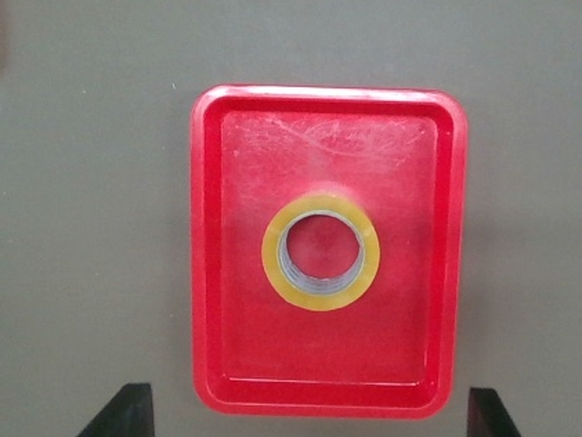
> the tray at <237, 340> how wide
[mm] Leave out the unit.
264
> I need the width of the tape at <274, 262>. [mm] Leave out the unit.
110
> For the log: distance between the tray at <237, 340> and the tape at <274, 262> in mm? Leave out the unit.
120
> For this image, determine the depth of the tape at <274, 262>. [mm] Leave out the unit.
505
